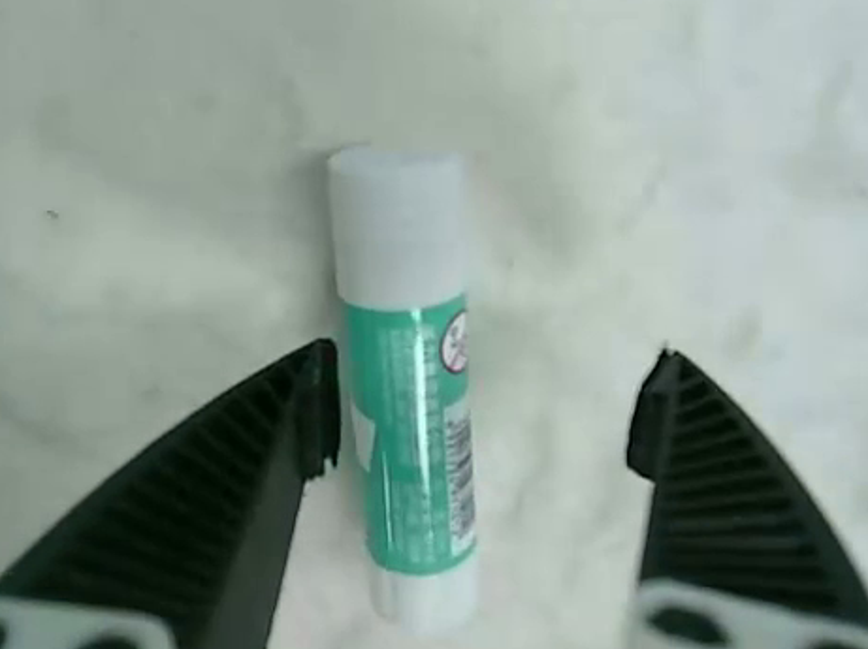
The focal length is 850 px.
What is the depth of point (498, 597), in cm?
16.6
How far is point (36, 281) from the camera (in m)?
0.15
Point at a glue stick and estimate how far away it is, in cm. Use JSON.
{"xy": [394, 202], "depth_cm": 12.6}
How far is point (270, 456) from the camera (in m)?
0.11
